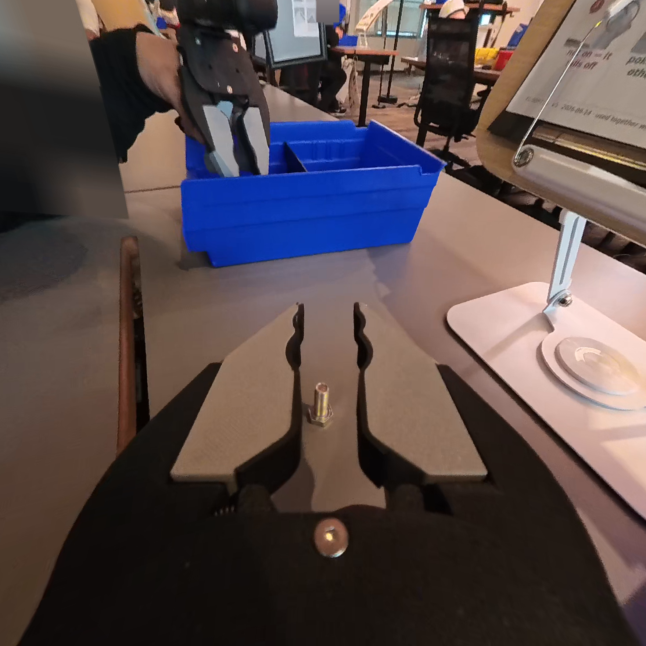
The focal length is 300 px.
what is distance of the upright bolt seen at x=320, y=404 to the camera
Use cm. 20.3cm
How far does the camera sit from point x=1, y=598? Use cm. 14.6cm
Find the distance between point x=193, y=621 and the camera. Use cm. 4.0cm
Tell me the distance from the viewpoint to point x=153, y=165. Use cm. 59.3cm
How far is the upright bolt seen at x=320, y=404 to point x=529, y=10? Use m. 7.707m
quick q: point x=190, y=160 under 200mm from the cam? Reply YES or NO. NO
